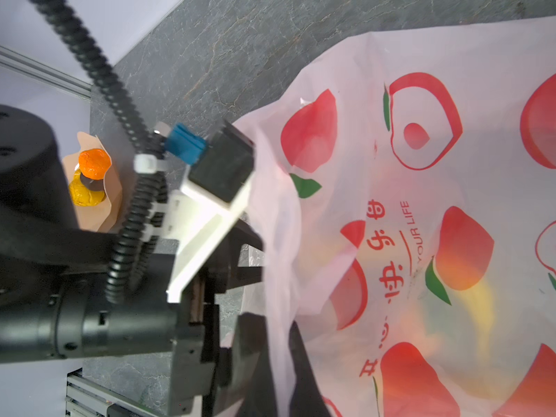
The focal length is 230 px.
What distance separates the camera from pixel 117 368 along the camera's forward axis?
46.7cm

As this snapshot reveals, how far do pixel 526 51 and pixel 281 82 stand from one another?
237 mm

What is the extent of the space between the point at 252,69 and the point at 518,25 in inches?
11.22

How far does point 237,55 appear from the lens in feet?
1.175

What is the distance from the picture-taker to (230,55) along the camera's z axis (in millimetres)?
366

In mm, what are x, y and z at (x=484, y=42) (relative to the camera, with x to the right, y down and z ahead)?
(182, -137, 204)

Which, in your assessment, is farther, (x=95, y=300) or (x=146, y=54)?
(x=146, y=54)

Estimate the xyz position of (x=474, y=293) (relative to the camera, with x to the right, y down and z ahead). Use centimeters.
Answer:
(15.7, 6.3, 18.8)

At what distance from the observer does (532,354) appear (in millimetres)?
166

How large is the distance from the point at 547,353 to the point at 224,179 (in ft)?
0.789

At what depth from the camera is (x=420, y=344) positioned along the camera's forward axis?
0.195 meters

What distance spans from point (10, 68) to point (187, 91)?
0.513 meters

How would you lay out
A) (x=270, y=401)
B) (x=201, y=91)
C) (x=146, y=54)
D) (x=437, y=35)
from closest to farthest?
(x=270, y=401) < (x=437, y=35) < (x=201, y=91) < (x=146, y=54)

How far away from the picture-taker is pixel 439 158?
212 millimetres

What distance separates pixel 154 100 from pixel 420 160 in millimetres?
483

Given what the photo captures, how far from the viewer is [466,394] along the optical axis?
0.578 feet

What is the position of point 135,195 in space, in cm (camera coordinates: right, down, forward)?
(-6.1, -0.5, 10.0)

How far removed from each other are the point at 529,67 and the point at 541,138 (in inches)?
2.24

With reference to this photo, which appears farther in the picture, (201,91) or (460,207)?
(201,91)

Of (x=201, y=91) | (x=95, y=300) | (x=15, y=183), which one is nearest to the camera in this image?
(x=15, y=183)

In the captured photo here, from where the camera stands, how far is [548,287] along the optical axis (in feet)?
0.556

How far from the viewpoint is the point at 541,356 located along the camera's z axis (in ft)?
0.534

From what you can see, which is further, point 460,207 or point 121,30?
point 121,30
